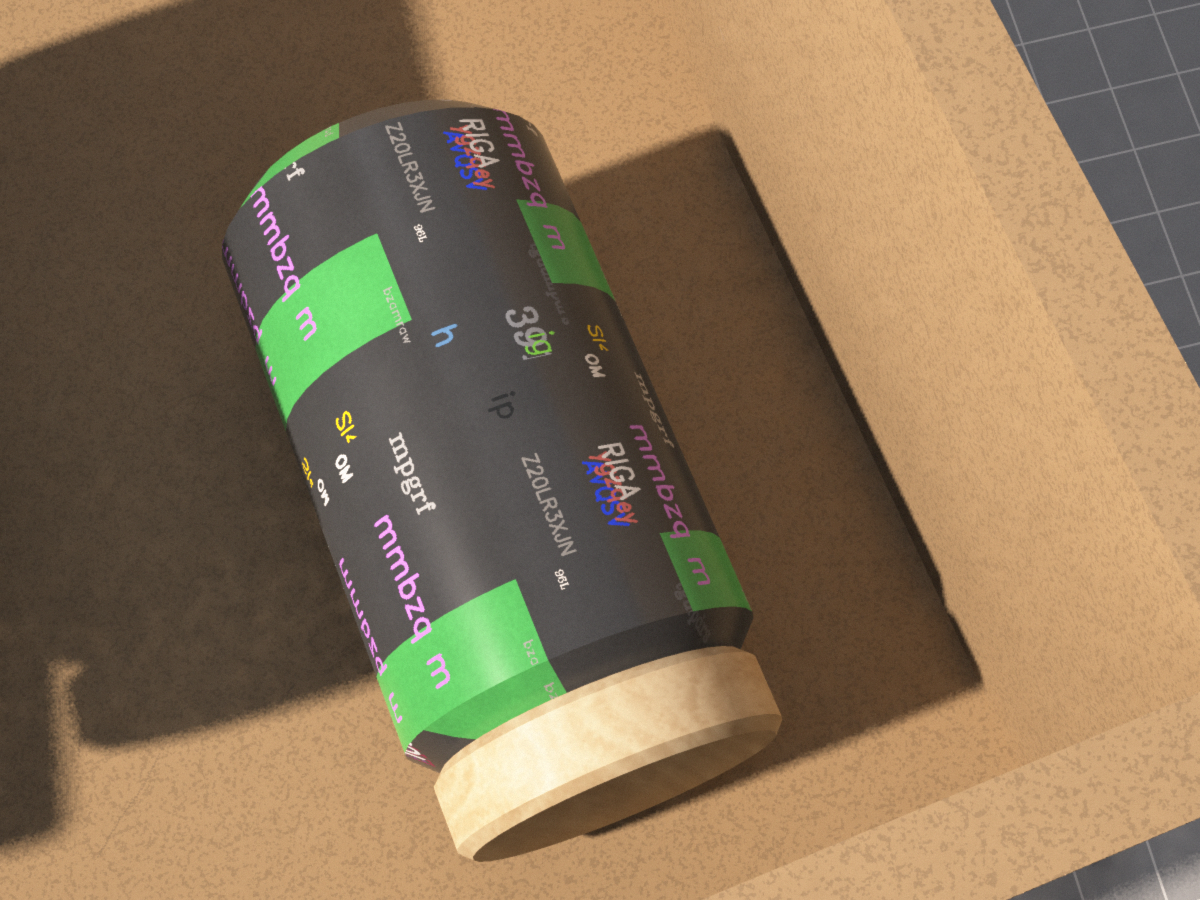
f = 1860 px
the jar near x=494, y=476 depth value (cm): 29.6
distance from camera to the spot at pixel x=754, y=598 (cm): 35.4
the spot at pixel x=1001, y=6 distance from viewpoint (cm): 39.7
